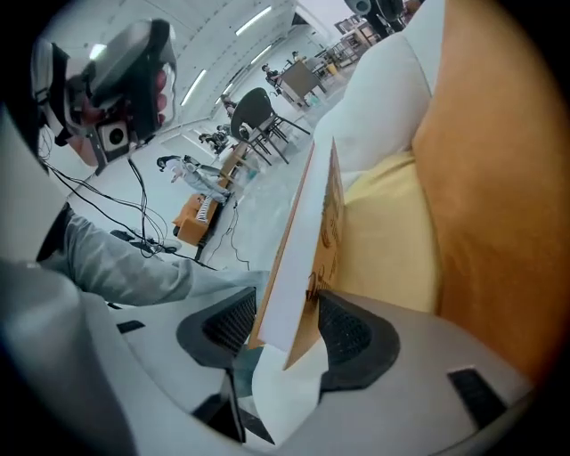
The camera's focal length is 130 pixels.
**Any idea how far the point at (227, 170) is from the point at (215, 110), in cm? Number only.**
629.9

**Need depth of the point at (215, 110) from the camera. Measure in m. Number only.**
4.967

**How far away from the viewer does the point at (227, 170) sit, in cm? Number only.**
174.8

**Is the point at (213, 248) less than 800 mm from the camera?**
no

